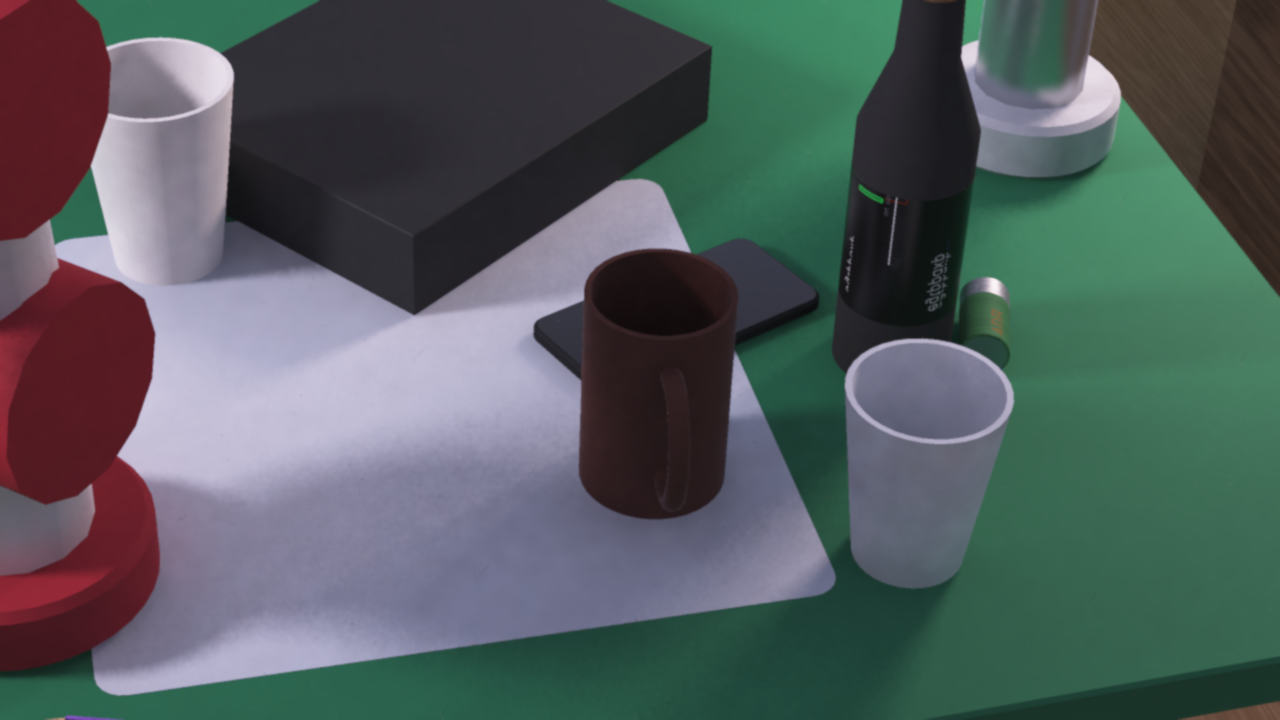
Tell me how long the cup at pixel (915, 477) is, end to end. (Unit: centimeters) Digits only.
11

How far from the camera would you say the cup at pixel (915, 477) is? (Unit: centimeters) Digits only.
110

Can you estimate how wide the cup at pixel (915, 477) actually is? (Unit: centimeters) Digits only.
6

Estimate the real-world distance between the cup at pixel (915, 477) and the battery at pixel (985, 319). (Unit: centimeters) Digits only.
20

